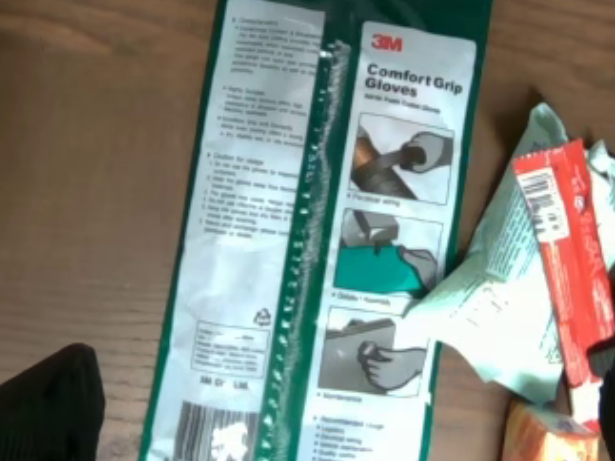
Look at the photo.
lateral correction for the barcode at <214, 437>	2.4 inches to the left
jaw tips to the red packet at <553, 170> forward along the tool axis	7.2 inches
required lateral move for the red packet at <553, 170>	right
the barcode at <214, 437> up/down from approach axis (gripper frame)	6.4 inches down
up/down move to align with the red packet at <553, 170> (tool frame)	2.2 inches down
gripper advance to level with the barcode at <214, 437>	4.9 inches
